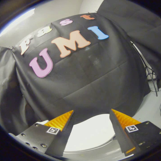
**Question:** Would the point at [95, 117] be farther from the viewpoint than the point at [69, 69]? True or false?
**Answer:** false

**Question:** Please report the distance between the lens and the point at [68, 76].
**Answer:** 73.2 cm

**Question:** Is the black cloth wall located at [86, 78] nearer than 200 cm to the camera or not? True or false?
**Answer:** true

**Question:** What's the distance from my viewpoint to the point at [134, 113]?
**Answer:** 63.8 cm

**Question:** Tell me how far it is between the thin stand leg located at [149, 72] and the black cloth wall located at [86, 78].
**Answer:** 85.2 cm

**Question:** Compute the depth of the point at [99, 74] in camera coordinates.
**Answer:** 69.4 cm

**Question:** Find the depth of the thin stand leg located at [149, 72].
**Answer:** 65.3 cm

